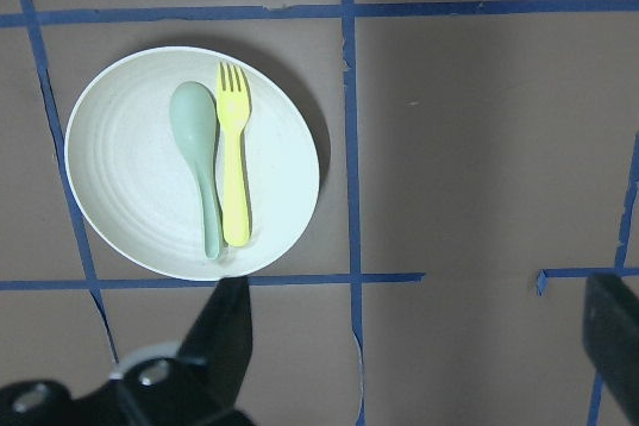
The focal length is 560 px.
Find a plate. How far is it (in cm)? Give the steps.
Location: (132, 183)
Endpoints: (69, 123), (314, 204)
Size in pixels = √((314 − 69)² + (204 − 123)²) = 258 px
True size ≈ 19.7 cm
Distance = focal length × true size / size in pixels = 560 × 19.7 / 258 = 42.8 cm
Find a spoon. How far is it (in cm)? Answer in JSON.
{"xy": [193, 112], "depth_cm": 43.6}
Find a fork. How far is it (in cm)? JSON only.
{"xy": [232, 94], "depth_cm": 42.7}
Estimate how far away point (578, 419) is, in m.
0.57
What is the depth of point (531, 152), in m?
0.46
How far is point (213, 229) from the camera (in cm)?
46.5
